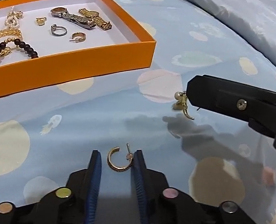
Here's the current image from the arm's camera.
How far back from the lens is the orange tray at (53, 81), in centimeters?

15.8 cm

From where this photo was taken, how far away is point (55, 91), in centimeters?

15.8 cm

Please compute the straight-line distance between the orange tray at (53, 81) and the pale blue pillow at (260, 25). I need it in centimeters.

36.7 cm

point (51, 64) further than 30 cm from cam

nope

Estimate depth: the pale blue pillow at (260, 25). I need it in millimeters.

296 mm

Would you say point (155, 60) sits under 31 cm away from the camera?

yep

